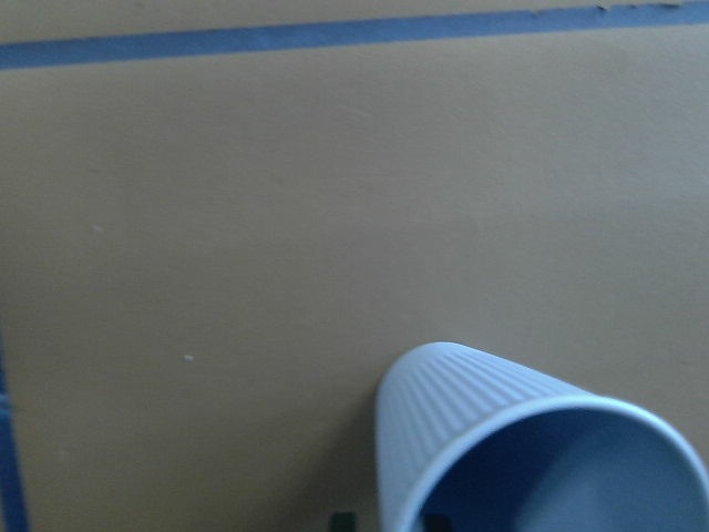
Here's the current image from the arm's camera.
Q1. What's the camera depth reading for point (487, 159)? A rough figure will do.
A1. approx. 220 mm

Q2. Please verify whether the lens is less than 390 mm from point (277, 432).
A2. yes

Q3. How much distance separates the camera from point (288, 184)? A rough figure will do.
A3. approx. 211 mm

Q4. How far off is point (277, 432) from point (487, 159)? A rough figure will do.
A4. approx. 147 mm

